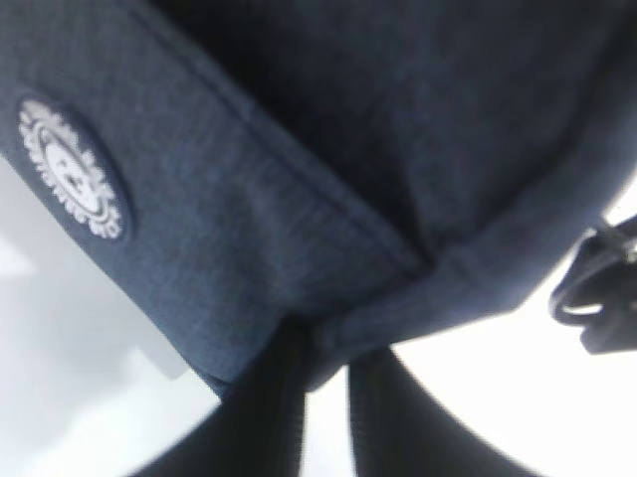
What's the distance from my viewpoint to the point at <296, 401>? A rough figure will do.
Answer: It's roughly 9 cm from the lens.
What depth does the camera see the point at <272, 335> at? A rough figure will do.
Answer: Roughly 11 cm from the viewpoint.
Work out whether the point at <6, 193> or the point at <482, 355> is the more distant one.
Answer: My answer is the point at <482, 355>.
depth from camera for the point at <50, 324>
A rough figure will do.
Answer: Approximately 16 cm.
